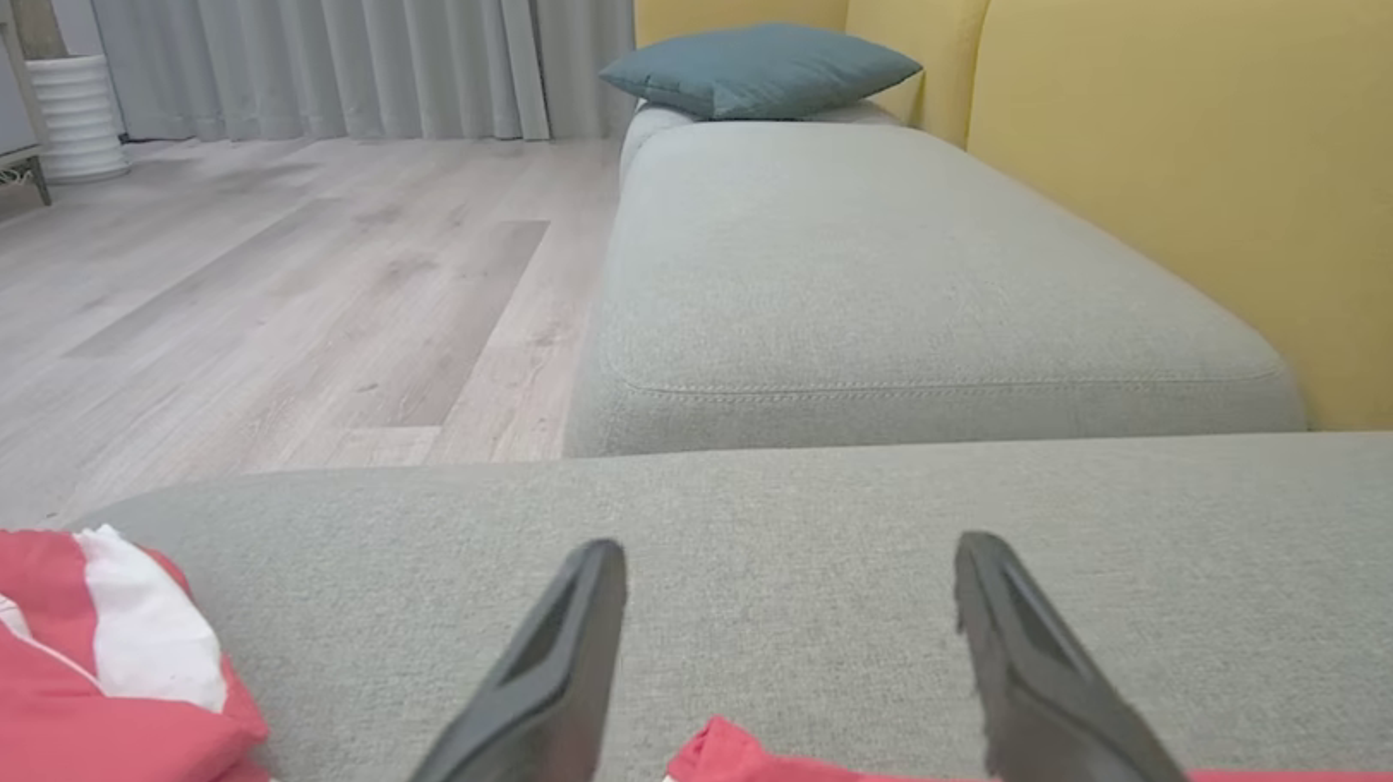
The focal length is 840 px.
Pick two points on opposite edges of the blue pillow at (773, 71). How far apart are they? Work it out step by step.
Real size: about 65.1 cm
Opposite edges: (603, 71), (918, 71)
Apparent size = 918 - 603 = 315 px
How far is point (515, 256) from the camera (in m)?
1.974
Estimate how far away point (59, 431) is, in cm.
118.9
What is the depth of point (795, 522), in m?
0.353
